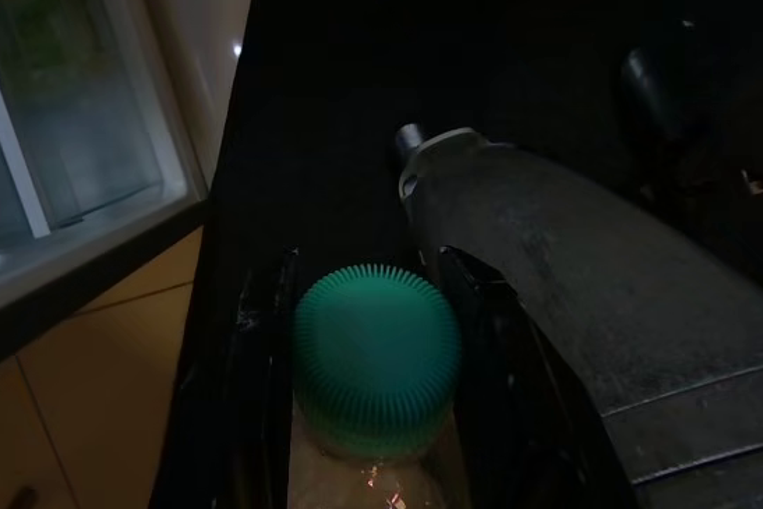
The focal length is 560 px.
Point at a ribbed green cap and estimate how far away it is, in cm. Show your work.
Pixel: (375, 331)
Edge pixels: (376, 265), (376, 456)
Apparent size = 456 − 265 = 191 px
True size ≈ 3.2 cm
Depth = focal length × true size ÷ apparent size = 560 × 3.2 ÷ 191 = 9.4 cm
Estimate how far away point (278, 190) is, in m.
0.652
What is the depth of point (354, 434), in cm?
8.8
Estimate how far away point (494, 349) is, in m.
0.081
